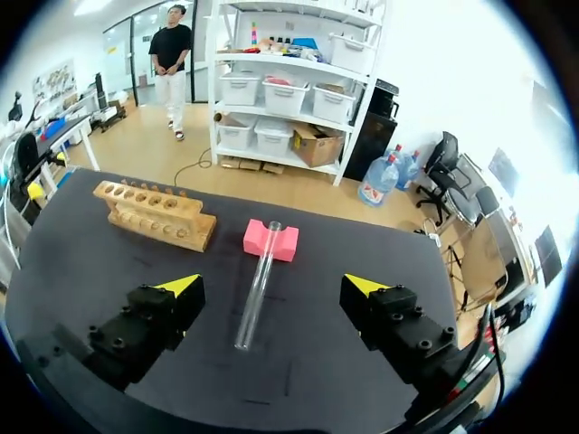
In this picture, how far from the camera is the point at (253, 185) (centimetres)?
155.2 cm
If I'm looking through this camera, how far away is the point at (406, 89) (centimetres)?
121.3 cm
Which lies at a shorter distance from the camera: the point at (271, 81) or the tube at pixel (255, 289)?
The tube at pixel (255, 289)
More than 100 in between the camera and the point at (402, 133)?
No
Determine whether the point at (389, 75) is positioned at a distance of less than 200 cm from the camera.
Yes
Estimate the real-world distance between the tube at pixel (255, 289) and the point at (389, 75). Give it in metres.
1.934 m
